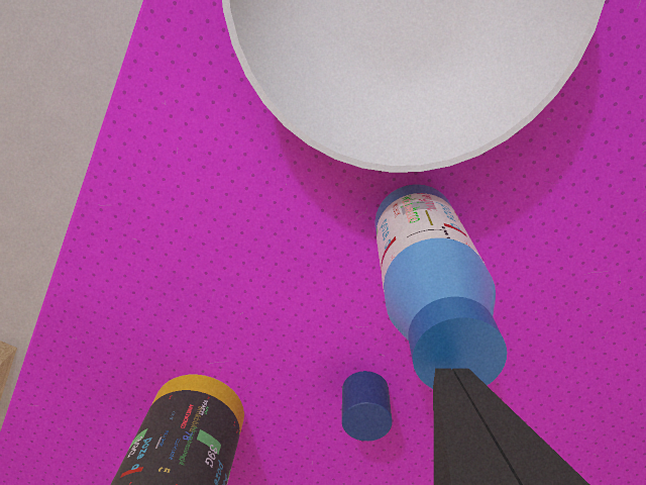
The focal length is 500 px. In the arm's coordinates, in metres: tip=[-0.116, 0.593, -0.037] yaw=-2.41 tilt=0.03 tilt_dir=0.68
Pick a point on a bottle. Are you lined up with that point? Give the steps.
Bottle: pixel (437, 286)
Going straight down, the gripper lands at: (447, 366)
Offset right in the picture ≈ -0.002 m
Offset up in the picture ≈ 0.019 m
Picture right, in the arm's axes = (cos(yaw), sin(yaw)) = (cos(-2.41), sin(-2.41)) = (-0.744, -0.668)
Picture up, in the arm's axes = (-sin(yaw), cos(yaw)) = (0.668, -0.744)
Move = offset right × picture right + offset up × picture up = -0.002 × (-0.744, -0.668) + 0.019 × (0.668, -0.744) = (0.014, -0.013) m
Goal = tip + move = (-0.116, 0.593) + (0.014, -0.013) = (-0.102, 0.580) m
Length of the move = √(0.014² + (-0.013)²) = 0.019 m
Lined up (within 0.02 m)? 0.019 < 0.02, so yes
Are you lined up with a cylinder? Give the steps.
Cylinder: pixel (365, 406)
Going straight down, the gripper lands at: (447, 366)
Offset right in the picture ≈ -0.020 m
Offset up in the picture ≈ -0.098 m
Picture right, in the arm's axes = (cos(yaw), sin(yaw)) = (cos(-2.41), sin(-2.41)) = (-0.744, -0.668)
Picture up, in the arm's axes = (-sin(yaw), cos(yaw)) = (0.668, -0.744)
Move = offset right × picture right + offset up × picture up = -0.020 × (-0.744, -0.668) + (-0.098) × (0.668, -0.744) = (-0.051, 0.086) m
Goal = tip + move = (-0.116, 0.593) + (-0.051, 0.086) = (-0.167, 0.679) m
Length of the move = √((-0.051)² + 0.086²) = 0.100 m
Lined up (within 0.02 m)? 0.100 ≥ 0.02, so no
